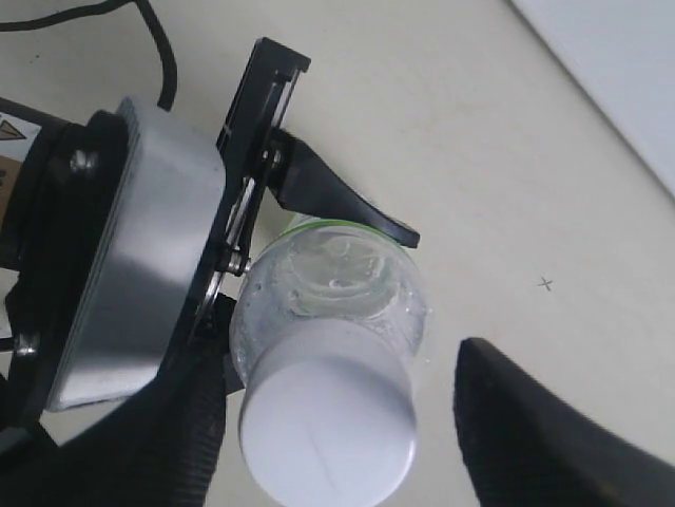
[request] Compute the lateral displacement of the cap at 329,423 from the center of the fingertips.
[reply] About 0.3 cm to the left.
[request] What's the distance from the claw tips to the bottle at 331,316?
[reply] Something like 1.9 cm.
